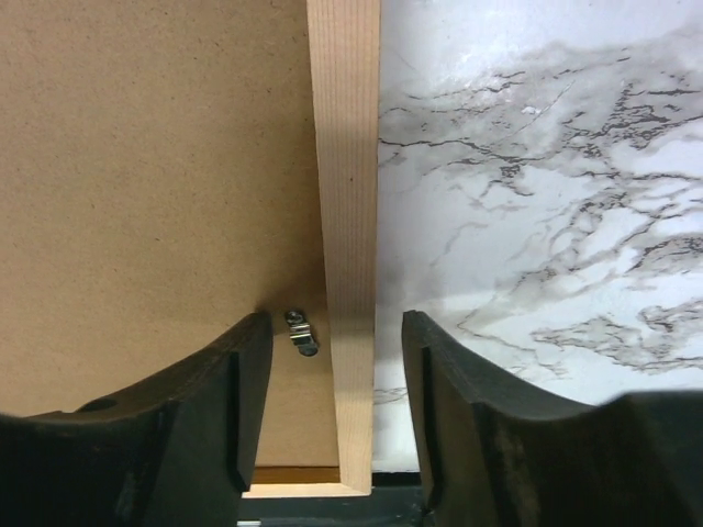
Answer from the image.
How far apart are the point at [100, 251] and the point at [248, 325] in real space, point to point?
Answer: approx. 2.3 inches
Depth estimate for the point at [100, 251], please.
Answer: approx. 5.6 inches
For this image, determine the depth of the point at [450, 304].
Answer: approx. 6.4 inches
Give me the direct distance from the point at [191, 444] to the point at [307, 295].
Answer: approx. 3.2 inches
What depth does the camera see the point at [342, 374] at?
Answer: approx. 6.6 inches
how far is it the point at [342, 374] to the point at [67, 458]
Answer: approx. 4.9 inches
